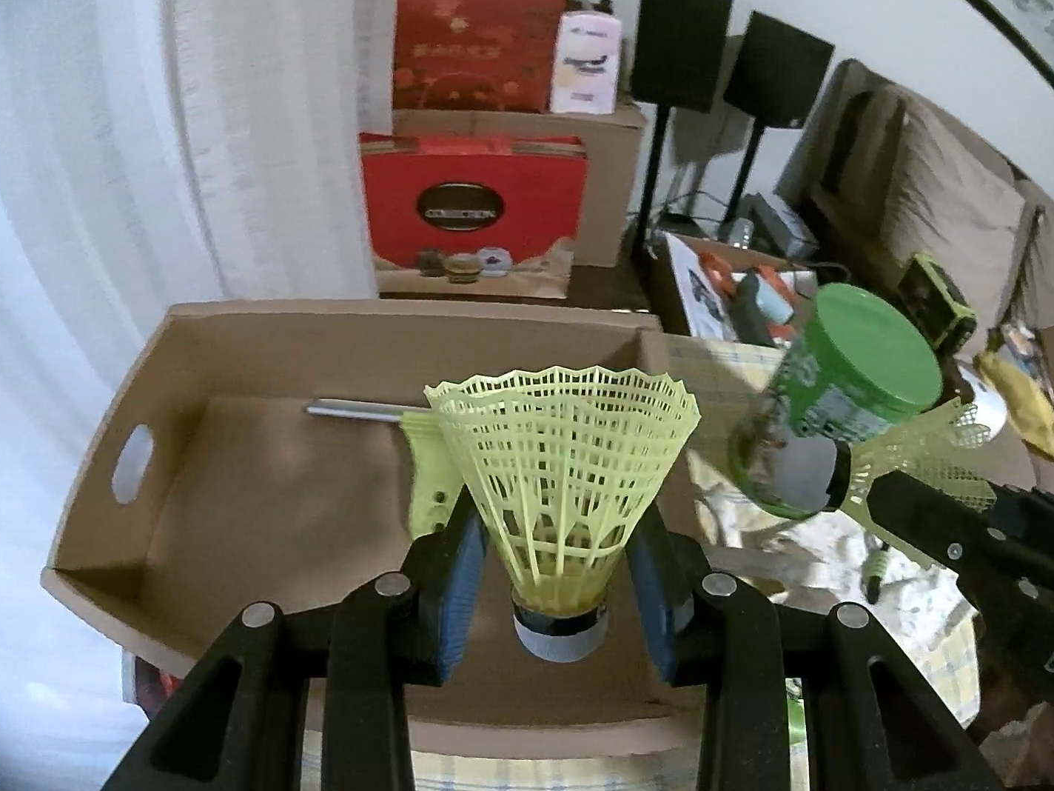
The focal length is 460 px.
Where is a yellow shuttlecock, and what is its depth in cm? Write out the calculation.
Location: (563, 458)
Opposite edges: (488, 528), (675, 456)
Size in the image = √((675 - 488)² + (528 - 456)²) = 200 px
Actual size ≈ 4.6 cm
Depth = focal length × actual size / size in the image = 460 × 4.6 / 200 = 10.6 cm
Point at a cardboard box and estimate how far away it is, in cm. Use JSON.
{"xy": [259, 498], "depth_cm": 26.1}
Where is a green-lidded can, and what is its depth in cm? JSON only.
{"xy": [859, 370], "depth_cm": 20.0}
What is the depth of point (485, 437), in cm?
9.4
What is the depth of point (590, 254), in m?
0.750
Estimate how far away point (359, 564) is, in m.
0.245
